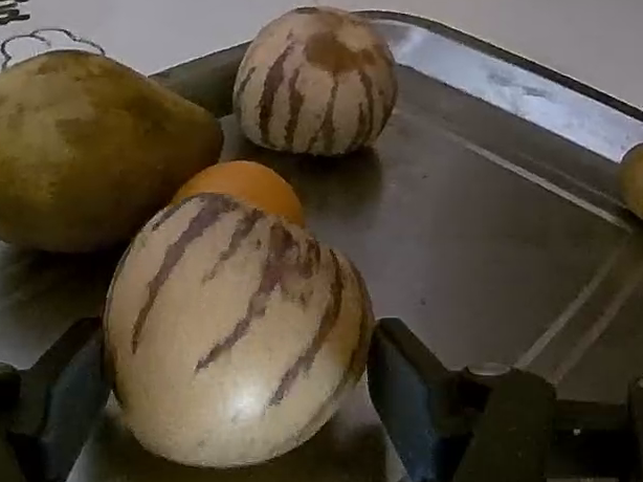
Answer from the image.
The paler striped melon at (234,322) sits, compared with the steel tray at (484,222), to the left in the photo.
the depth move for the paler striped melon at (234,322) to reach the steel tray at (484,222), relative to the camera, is farther
